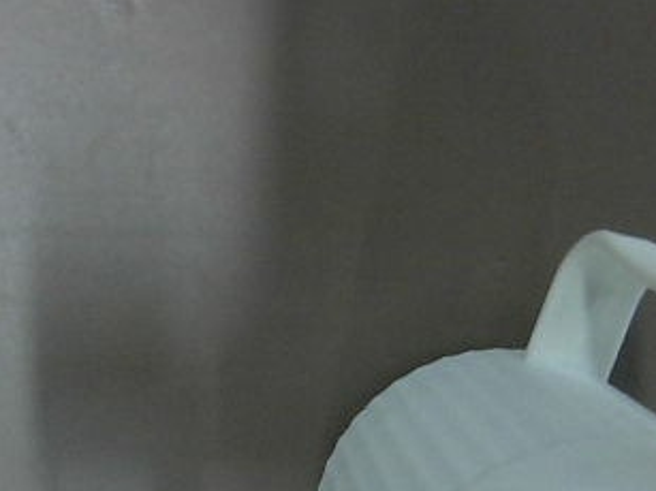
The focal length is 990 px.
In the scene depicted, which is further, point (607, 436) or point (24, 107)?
point (24, 107)

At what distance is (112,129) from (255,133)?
2.7cm

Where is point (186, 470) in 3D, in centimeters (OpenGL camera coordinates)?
(-3.0, -4.8, -20.5)

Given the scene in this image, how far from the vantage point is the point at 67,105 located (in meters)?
0.186

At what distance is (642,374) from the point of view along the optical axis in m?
0.220

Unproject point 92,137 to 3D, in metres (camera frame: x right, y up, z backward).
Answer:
(-0.045, 0.020, -0.188)

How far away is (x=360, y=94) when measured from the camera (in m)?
0.196

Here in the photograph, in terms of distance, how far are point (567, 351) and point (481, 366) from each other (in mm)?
17

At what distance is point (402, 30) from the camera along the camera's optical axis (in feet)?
0.639

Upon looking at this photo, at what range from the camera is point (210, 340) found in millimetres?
200

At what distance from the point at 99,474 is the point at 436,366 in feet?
0.244

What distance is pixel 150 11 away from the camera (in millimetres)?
186

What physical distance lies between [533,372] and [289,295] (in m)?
0.051

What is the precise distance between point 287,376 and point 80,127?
0.065 meters

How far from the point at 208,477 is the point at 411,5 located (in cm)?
10.4

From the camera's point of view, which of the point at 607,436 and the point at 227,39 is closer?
the point at 607,436

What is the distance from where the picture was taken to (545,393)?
7.26 inches

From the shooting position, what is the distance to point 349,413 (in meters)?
0.210

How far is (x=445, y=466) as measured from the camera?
170 millimetres

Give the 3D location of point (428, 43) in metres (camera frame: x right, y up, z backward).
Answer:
(0.019, 0.039, -0.196)

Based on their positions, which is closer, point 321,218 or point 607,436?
point 607,436
